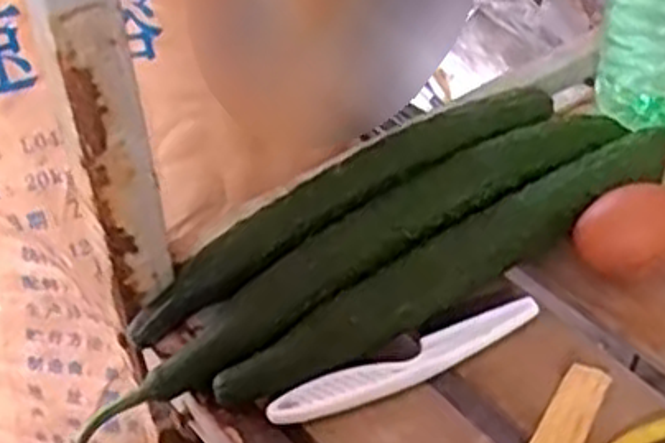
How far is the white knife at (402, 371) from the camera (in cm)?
45.7
